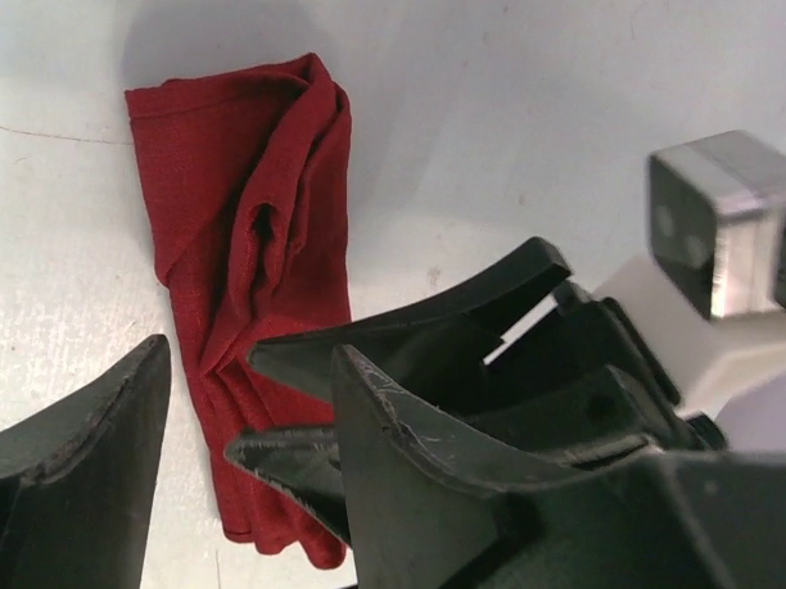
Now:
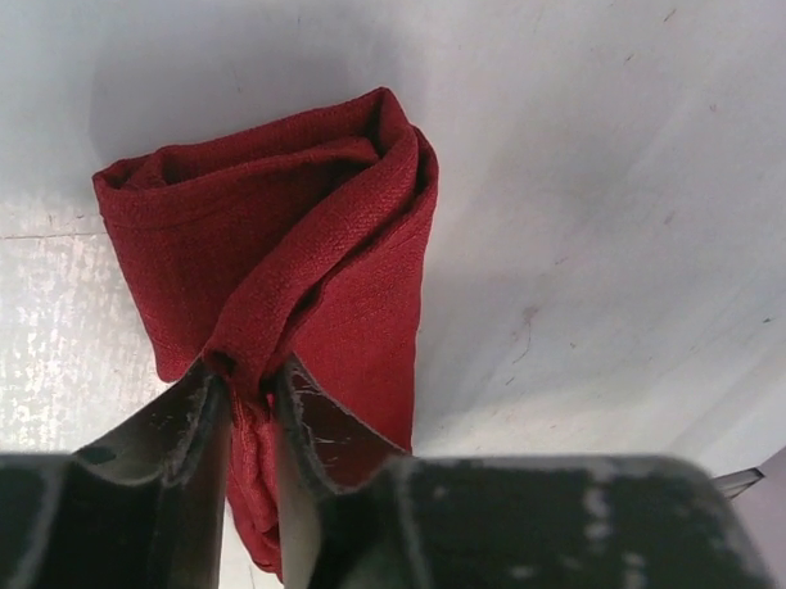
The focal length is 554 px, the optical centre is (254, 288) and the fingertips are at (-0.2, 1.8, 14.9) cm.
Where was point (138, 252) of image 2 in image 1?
[156, 135]
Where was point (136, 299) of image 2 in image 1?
[146, 187]
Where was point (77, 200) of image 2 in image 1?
[107, 114]
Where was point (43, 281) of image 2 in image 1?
[73, 180]
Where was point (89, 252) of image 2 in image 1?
[109, 158]
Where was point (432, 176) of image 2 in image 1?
[344, 98]
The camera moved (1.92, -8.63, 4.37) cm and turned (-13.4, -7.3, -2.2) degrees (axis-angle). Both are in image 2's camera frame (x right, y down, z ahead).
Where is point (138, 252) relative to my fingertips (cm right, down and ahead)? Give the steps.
Match in image 1: (156, 135)
Lens distortion: small
Without the rotation = (156, 135) rotated by (13.4, 7.3, 2.2) degrees = (231, -16)
Shift in y = -16 − 252 = -268 px
Pixels from centre = -16 − 288 = -304 px
Depth = (focal length × move down − pixels from centre × move ahead) / shift = (554 × (-8.63) − (-304) × 4.37) / (-268) = (-4781.02 − (-1328.48)) / (-268) = -3452.54 / (-268) = 12.9 cm
Right of the camera = (x − centre x) × depth / focal length = (138 − 254) × 12.9 / 554 = -2.7 cm
Down from the camera = (y − centre y) × depth / focal length = (252 − 288) × 12.9 / 554 = -0.8 cm
Offset = (right, down, depth) − fingertips = (-2.7, -0.8, 12.9) − (-0.2, 1.8, 14.9) = (-2.5, -2.6, -2.0) cm
Is that point where the fingertips would close? no
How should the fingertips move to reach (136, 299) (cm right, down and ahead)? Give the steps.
Match in image 1: (146, 187)
Lens distortion: small
Without the rotation = (146, 187) rotated by (13.4, 7.3, 2.2) degrees = (220, 44)
Shift in y = 44 − 299 = -255 px
Pixels from centre = 44 − 288 = -244 px
Depth = (focal length × move down − pixels from centre × move ahead) / shift = (554 × (-8.63) − (-244) × 4.37) / (-255) = (-4781.02 − (-1066.28)) / (-255) = -3714.74 / (-255) = 14.6 cm
Right of the camera = (x − centre x) × depth / focal length = (136 − 254) × 14.6 / 554 = -3.1 cm
Down from the camera = (y − centre y) × depth / focal length = (299 − 288) × 14.6 / 554 = 0.3 cm
Offset = (right, down, depth) − fingertips = (-3.1, 0.3, 14.6) − (-0.2, 1.8, 14.9) = (-2.9, -1.5, -0.3) cm
Is that point where the fingertips would close? maybe
